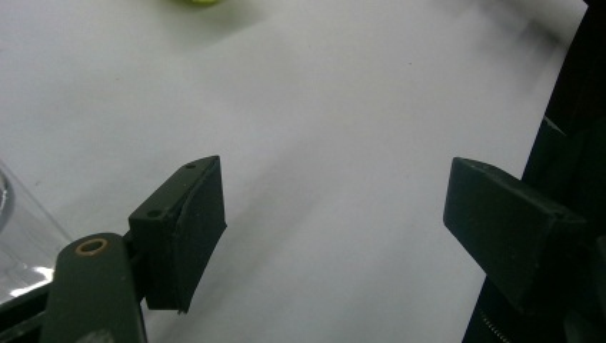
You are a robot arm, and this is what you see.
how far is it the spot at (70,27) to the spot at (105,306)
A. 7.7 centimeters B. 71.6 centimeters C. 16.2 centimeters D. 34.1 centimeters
C
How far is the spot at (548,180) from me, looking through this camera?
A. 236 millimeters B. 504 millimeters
A
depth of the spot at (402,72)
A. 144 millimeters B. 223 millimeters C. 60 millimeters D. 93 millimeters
B
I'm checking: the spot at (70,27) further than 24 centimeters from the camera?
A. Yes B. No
B
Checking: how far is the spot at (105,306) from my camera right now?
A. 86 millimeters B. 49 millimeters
B
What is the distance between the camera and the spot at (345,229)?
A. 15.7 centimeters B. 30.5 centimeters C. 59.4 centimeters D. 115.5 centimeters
A
